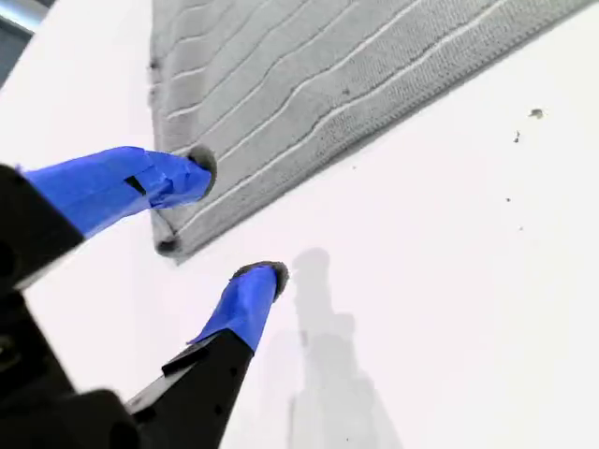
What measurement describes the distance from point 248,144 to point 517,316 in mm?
143

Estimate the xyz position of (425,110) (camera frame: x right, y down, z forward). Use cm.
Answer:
(4.5, -4.1, 15.5)

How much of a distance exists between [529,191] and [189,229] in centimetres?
16.6

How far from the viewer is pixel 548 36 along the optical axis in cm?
13.3

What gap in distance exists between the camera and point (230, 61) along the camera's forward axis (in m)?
0.238

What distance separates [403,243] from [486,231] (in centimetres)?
2.8

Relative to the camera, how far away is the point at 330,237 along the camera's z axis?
0.173 meters

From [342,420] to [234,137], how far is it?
144mm

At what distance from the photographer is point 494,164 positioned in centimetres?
13.6

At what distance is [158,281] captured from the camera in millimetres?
244

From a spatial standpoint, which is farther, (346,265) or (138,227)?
(138,227)

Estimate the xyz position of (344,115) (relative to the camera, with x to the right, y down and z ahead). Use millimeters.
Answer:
(18, -45, 177)

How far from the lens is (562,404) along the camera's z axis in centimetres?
11.6

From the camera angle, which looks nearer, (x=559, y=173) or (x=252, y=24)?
(x=559, y=173)

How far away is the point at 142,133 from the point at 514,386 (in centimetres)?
27.2

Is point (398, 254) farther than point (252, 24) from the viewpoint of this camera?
No

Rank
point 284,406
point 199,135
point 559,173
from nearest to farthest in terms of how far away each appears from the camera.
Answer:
point 559,173, point 284,406, point 199,135

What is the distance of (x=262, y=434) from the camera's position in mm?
181

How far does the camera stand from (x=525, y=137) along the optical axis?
5.18 inches

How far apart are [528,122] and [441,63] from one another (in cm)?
3.9

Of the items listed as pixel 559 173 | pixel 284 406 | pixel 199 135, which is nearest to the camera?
pixel 559 173

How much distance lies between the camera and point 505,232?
0.430 feet

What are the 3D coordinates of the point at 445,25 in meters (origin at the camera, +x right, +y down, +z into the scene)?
(0.051, -0.071, 0.153)
